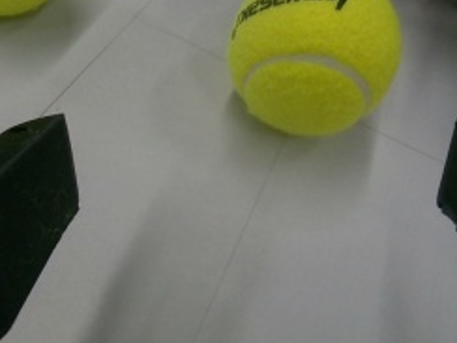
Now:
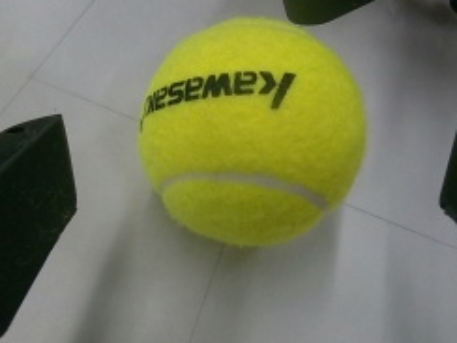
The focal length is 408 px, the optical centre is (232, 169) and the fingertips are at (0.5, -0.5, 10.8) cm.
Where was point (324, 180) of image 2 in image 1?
[369, 68]
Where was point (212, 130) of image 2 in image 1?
[293, 22]
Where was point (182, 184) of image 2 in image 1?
[265, 67]
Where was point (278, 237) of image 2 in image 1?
[331, 120]
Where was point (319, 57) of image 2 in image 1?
out of view
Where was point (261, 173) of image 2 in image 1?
[325, 55]
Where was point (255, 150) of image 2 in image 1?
[323, 37]
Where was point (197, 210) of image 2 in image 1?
[274, 88]
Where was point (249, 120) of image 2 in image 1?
[319, 16]
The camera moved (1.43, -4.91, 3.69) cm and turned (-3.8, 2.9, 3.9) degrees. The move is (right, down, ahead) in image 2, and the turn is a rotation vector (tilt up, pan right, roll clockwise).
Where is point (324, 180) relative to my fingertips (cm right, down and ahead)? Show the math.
Match in image 1: (369, 68)
Lens distortion: small
With the camera's turn undone = (369, 68) rotated by (3.8, -2.9, -3.9) degrees = (341, 32)
Shift in y = 32 − 180 = -148 px
Pixels from centre = 32 − 169 = -137 px
Depth = (focal length × move down − pixels from centre × move ahead) / shift = (408 × (-4.91) − (-137) × 3.69) / (-148) = (-2003.28 − (-505.53)) / (-148) = -1497.75 / (-148) = 10.1 cm
Right of the camera = (x − centre x) × depth / focal length = (324 − 232) × 10.1 / 408 = 2.3 cm
Down from the camera = (y − centre y) × depth / focal length = (180 − 169) × 10.1 / 408 = 0.3 cm
From the fingertips = (right, down, depth) − fingertips = (2.3, 0.3, 10.1) − (0.5, -0.5, 10.8) = (1.8, 0.8, -0.7) cm
Between the fingers? yes
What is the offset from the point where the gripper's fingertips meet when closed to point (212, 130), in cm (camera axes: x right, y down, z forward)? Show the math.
Match in image 1: (293, 22)
Lens distortion: small
With the camera's turn undone = (293, 22) rotated by (3.8, -2.9, -3.9) degrees = (262, -12)
Shift in y = -12 − 130 = -142 px
Pixels from centre = -12 − 169 = -181 px
Depth = (focal length × move down − pixels from centre × move ahead) / shift = (408 × (-4.91) − (-181) × 3.69) / (-142) = (-2003.28 − (-667.89)) / (-142) = -1335.39 / (-142) = 9.4 cm
Right of the camera = (x − centre x) × depth / focal length = (212 − 232) × 9.4 / 408 = -0.5 cm
Down from the camera = (y − centre y) × depth / focal length = (130 − 169) × 9.4 / 408 = -0.9 cm
From the fingertips = (right, down, depth) − fingertips = (-0.5, -0.9, 9.4) − (0.5, -0.5, 10.8) = (-1.0, -0.4, -1.4) cm
Between the fingers? yes
